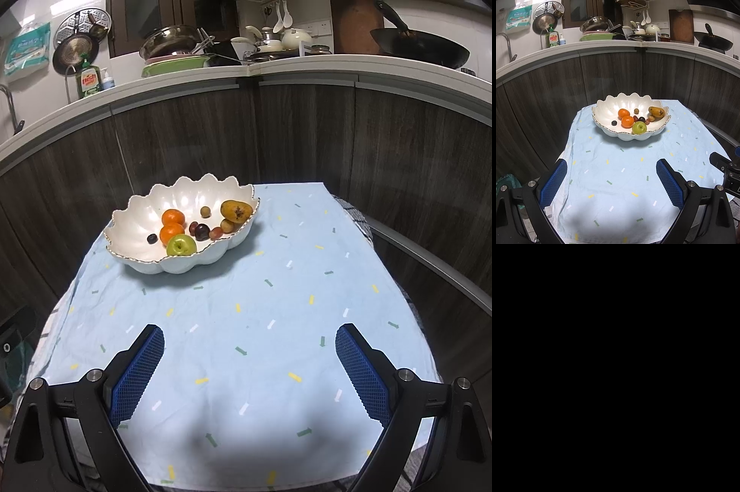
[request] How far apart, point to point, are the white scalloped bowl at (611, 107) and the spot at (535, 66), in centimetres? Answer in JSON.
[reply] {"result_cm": 39.5}
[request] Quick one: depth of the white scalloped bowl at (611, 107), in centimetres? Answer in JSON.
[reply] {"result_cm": 49.5}
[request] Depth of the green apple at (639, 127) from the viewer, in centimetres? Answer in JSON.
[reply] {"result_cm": 35.2}
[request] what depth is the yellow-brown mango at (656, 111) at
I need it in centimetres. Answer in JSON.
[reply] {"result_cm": 40.3}
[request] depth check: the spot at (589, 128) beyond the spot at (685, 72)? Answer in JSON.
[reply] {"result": false}
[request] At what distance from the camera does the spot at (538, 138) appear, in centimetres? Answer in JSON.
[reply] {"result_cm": 51.4}
